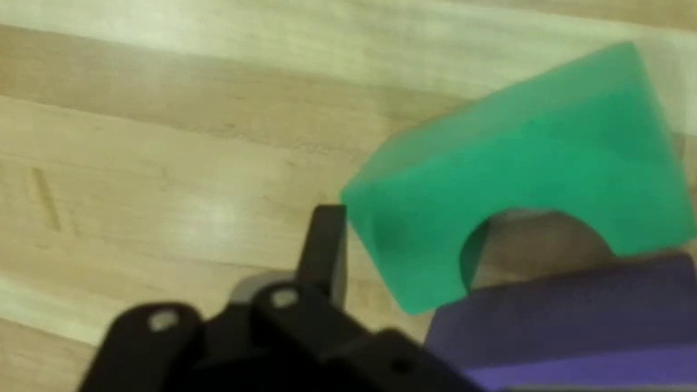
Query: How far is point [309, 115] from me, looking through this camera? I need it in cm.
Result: 20.0 cm.
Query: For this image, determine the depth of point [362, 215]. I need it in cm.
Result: 16.2 cm.
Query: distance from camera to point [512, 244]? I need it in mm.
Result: 193 mm.
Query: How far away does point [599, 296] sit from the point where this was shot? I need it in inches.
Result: 6.7 in.
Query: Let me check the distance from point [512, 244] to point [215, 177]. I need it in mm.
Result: 99 mm.
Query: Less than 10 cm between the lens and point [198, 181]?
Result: No.
